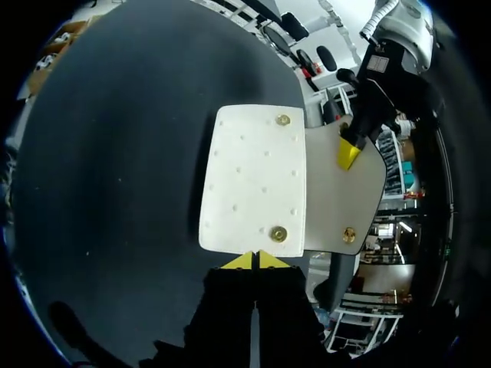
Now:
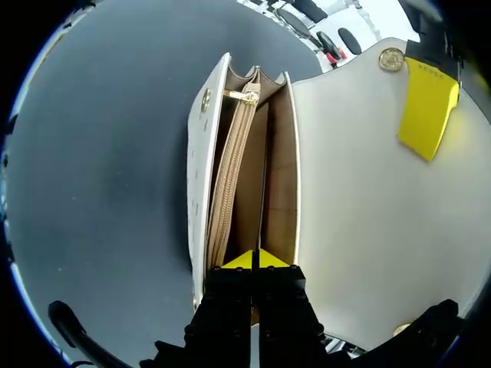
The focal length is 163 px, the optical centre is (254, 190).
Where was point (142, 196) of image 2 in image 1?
[185, 182]
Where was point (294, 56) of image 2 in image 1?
[281, 80]
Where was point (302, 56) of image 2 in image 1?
[284, 77]
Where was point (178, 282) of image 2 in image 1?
[208, 255]
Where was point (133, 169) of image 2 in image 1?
[179, 161]
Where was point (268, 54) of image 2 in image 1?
[264, 79]
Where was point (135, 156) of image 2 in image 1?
[180, 150]
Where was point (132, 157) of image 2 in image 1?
[178, 151]
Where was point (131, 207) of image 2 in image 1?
[176, 190]
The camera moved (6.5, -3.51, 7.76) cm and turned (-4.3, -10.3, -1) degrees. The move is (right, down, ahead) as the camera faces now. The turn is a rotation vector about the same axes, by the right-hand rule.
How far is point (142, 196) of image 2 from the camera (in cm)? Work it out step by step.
In image 1: (185, 182)
Lens distortion: too large to triangulate
Estimated depth ≈ 14.4 cm
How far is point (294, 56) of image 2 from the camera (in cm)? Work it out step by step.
In image 1: (281, 80)
Lens distortion: too large to triangulate
Estimated depth ≈ 31.3 cm
